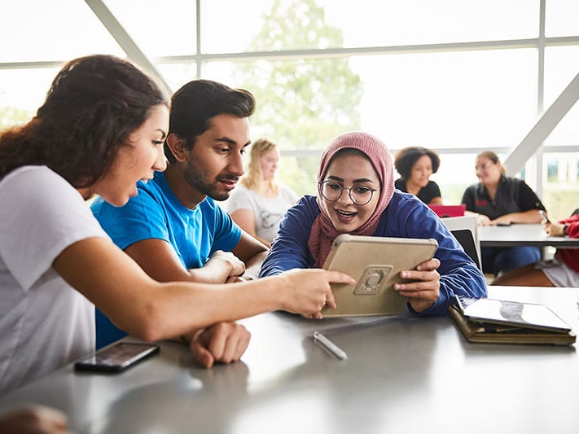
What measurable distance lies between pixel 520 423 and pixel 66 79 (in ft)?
3.49

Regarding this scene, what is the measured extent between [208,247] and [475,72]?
196 inches

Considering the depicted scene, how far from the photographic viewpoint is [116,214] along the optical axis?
67.0 inches

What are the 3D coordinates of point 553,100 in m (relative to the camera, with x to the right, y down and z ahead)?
(2.58, -1.14, 5.96)

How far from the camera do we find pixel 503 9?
20.4 feet

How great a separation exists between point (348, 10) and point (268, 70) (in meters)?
1.09

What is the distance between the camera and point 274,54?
21.5 ft

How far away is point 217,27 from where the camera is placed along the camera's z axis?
22.2ft

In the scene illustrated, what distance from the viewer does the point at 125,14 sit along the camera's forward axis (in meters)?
6.80

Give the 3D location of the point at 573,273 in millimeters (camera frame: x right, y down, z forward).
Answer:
(1981, 397, 4240)

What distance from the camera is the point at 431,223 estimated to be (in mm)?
1884

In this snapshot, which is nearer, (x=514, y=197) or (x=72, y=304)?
(x=72, y=304)

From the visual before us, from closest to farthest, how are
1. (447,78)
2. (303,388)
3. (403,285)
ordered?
1. (303,388)
2. (403,285)
3. (447,78)

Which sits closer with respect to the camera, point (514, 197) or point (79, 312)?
point (79, 312)

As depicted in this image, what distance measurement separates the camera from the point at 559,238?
3.78m

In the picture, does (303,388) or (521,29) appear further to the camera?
(521,29)

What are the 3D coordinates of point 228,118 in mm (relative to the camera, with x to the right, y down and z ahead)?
(-199, -321, 1970)

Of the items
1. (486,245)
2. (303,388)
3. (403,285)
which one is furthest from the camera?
(486,245)

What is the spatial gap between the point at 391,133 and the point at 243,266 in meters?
4.91

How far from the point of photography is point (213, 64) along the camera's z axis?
6.76 meters

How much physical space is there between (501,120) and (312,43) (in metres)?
2.17

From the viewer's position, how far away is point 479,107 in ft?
21.0

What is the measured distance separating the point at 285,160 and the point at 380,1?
200cm
